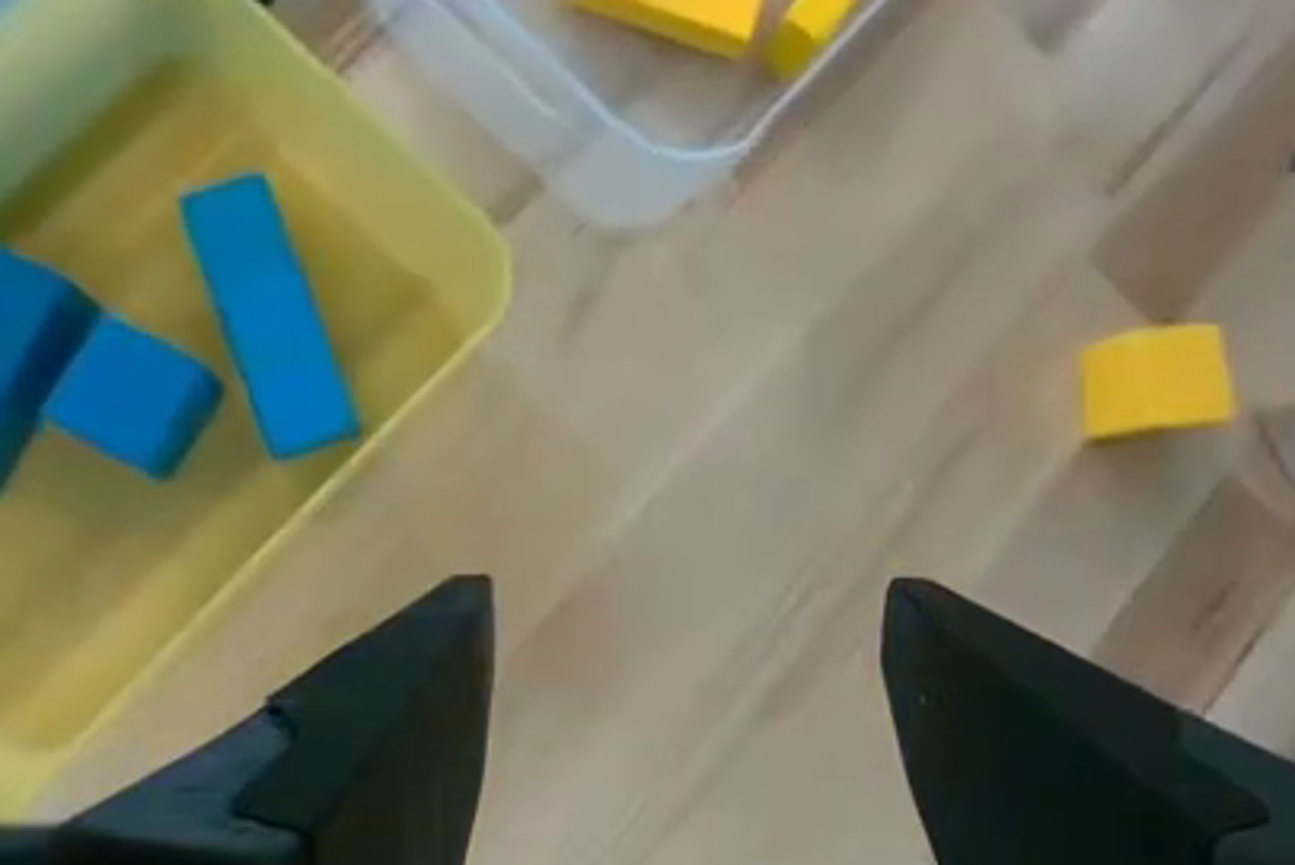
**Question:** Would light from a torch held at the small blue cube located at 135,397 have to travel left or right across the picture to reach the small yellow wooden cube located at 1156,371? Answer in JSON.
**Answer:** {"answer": "right"}

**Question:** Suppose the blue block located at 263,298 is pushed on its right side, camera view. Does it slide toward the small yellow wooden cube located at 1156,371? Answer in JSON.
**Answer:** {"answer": "no"}

